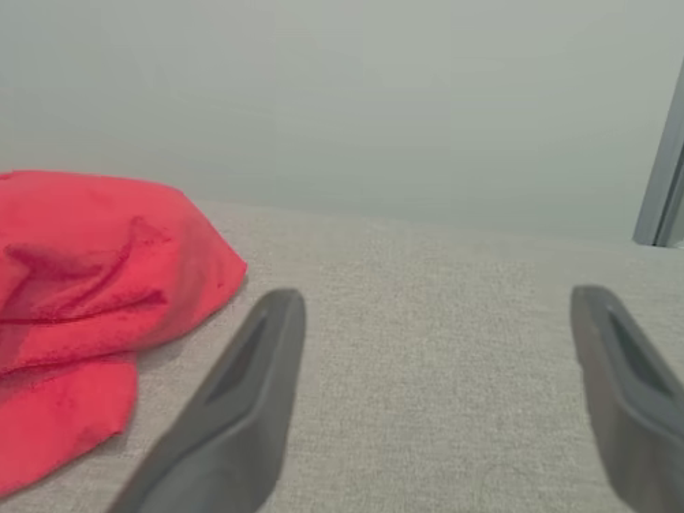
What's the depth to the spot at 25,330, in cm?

The spot at 25,330 sits about 28.5 centimeters away.

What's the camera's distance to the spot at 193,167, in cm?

Depth: 77.0 centimeters.

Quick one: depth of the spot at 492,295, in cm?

Somewhere near 38.3 centimeters.

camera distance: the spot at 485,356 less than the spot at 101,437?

No

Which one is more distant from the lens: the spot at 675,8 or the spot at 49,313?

I think the spot at 675,8.

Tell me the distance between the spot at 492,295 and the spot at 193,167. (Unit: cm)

Best guess: 47.5 centimeters.

